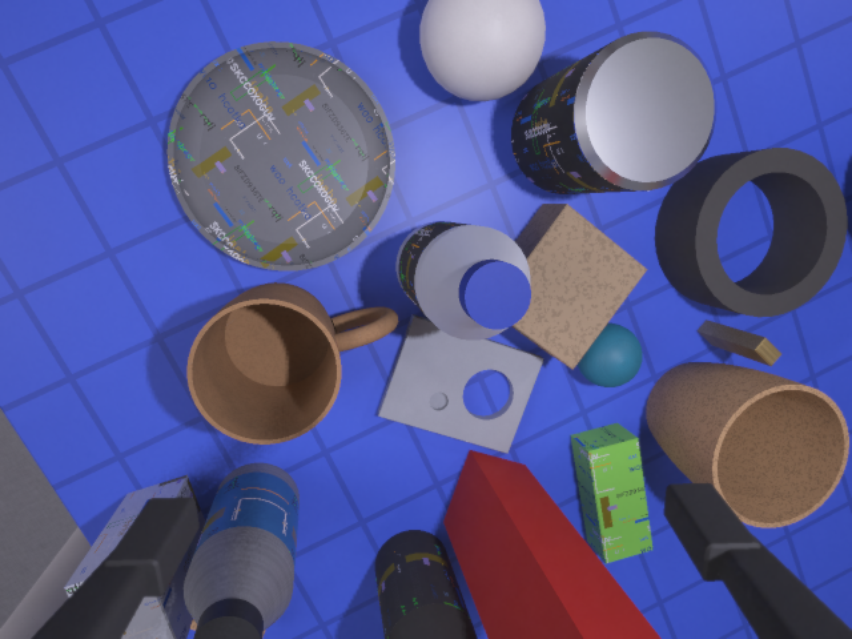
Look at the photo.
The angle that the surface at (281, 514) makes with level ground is 90°.
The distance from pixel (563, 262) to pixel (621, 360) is 74 millimetres.
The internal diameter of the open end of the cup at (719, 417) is 82 millimetres.
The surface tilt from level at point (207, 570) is 63°.
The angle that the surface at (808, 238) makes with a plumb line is 0°.
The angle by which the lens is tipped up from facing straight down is 14°.
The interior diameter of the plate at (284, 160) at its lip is 124 millimetres.
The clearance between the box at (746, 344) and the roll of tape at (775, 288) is 11 millimetres.
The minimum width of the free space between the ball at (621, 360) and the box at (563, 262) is 4 millimetres.
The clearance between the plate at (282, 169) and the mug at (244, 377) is 8 millimetres.
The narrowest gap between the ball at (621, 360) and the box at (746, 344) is 56 millimetres.
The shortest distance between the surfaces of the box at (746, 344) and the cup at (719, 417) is 4 millimetres.
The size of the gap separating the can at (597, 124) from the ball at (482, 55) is 10 millimetres.
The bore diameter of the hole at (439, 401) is 13 millimetres.
